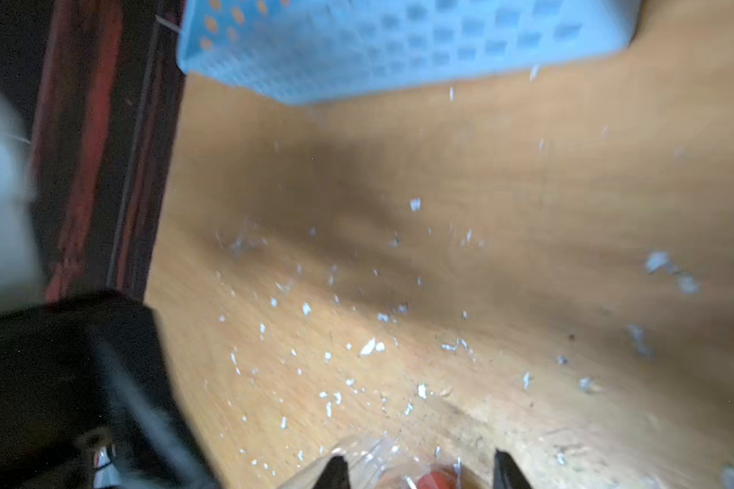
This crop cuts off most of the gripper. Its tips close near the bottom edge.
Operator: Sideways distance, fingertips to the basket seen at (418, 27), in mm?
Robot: It comes to 4 millimetres to the right.
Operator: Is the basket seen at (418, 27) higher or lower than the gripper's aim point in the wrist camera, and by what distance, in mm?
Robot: I'd say 98 millimetres up.
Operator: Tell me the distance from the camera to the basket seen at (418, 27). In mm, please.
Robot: It's roughly 162 millimetres from the lens.
